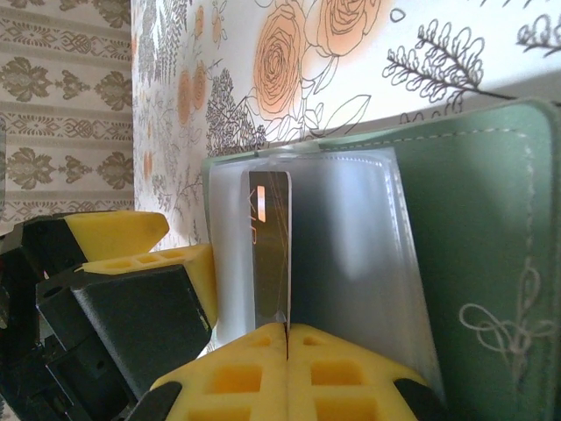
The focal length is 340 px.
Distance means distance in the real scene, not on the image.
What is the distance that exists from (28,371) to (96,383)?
0.025 m

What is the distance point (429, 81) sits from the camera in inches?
2.77

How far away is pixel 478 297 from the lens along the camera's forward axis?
63 millimetres

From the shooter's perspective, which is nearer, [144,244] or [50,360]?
[50,360]

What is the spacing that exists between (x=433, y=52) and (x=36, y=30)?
2.261 ft

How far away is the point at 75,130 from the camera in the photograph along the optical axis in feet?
1.922

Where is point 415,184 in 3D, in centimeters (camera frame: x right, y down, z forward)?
(2.9, -0.6, 7.5)

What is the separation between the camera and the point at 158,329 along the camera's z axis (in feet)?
0.428

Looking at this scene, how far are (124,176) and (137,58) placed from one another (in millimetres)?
225

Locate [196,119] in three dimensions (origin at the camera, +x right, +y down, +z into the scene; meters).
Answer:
(-0.057, -0.059, 0.225)

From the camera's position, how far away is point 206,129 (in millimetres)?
208

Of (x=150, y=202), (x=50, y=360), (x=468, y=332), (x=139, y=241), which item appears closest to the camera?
(x=468, y=332)

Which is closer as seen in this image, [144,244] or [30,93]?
[144,244]

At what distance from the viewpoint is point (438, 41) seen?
6.8 cm

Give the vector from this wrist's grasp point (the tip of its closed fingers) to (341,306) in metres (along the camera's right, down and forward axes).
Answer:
(0.015, -0.008, 0.003)

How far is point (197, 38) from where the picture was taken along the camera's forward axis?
21.8cm

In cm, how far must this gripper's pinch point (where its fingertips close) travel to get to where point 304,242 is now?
3.1

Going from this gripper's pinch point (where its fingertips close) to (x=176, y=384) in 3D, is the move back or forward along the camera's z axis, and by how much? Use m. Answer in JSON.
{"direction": "back", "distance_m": 0.030}

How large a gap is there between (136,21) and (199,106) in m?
0.375

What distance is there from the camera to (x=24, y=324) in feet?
0.449

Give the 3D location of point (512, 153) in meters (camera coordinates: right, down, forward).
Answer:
(0.039, -0.009, 0.057)

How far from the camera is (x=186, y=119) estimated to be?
248 millimetres

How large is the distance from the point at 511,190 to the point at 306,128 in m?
0.067

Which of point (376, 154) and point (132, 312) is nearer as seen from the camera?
point (376, 154)

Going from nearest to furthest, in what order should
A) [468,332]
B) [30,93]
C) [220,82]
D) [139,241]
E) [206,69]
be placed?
[468,332] → [220,82] → [206,69] → [139,241] → [30,93]

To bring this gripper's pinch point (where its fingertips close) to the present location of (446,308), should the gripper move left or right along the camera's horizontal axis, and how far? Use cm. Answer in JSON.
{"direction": "right", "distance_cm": 3.2}
